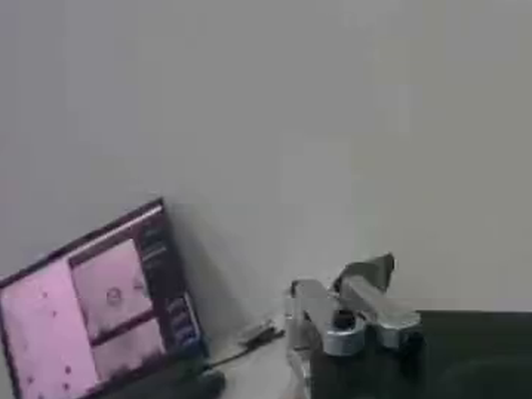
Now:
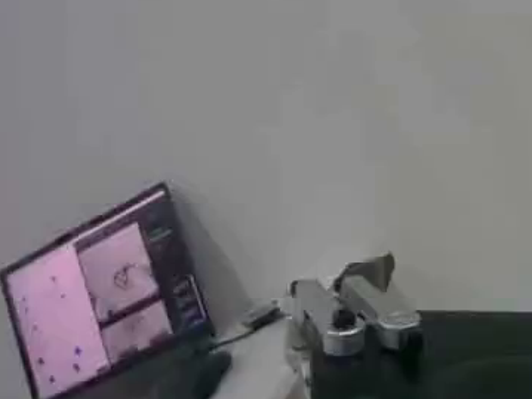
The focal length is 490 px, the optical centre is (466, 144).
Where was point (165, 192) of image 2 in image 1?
[161, 208]
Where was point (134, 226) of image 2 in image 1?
[128, 242]
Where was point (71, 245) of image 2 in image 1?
[65, 261]
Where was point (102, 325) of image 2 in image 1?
[94, 343]
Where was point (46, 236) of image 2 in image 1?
[40, 253]
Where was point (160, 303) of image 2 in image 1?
[154, 321]
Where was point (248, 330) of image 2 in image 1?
[243, 349]
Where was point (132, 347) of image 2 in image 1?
[124, 367]
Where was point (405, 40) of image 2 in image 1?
[406, 59]
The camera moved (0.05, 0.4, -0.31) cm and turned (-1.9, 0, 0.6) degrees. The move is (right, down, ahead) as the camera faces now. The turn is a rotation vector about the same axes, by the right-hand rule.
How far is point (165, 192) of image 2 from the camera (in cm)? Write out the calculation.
In image 1: (161, 208)
Lens distortion: small
Without the rotation = (161, 208) rotated by (1.9, 0, -0.6) degrees = (163, 195)
Disparity in y = 195 - 192 = 3 px, too small to triangulate
Depth by eye ≈ 78.1 cm
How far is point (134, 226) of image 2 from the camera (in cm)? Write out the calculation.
In image 1: (128, 242)
Lens distortion: small
Without the rotation = (128, 242) rotated by (1.9, 0, -0.6) degrees = (131, 229)
Disparity in x = 131 - 134 = -3 px, too small to triangulate
Depth by eye ≈ 79.6 cm
